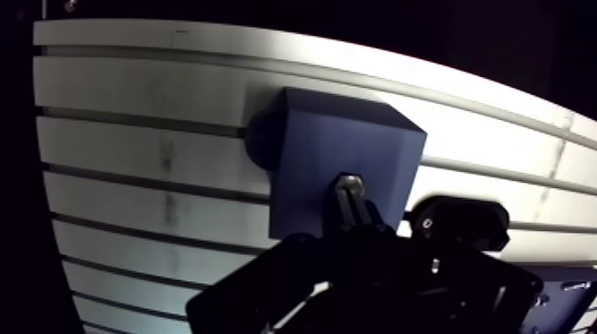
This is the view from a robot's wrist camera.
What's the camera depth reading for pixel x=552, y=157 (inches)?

10.3

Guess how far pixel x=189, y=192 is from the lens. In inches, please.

10.2

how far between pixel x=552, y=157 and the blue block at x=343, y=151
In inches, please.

9.3

